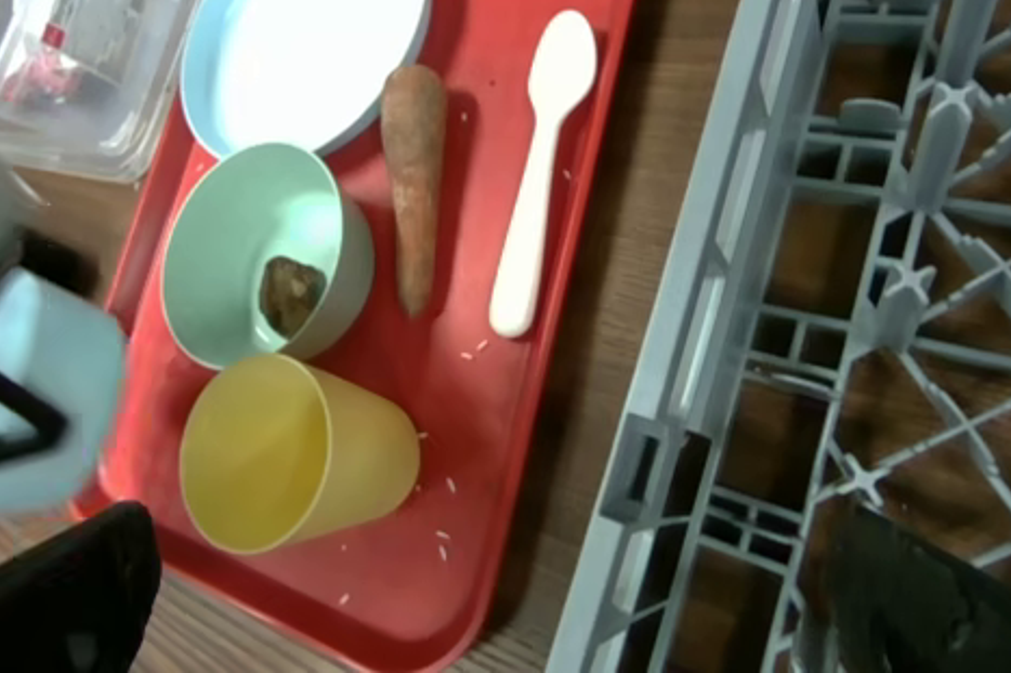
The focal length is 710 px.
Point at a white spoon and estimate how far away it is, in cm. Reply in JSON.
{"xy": [540, 163], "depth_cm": 33.0}
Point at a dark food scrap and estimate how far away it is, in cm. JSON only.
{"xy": [293, 284], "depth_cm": 36.4}
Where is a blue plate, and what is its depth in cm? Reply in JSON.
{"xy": [308, 11], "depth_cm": 43.7}
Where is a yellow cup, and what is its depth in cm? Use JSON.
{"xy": [293, 462], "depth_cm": 31.4}
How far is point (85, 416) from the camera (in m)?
0.311
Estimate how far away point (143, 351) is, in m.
0.430
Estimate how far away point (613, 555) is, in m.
0.189
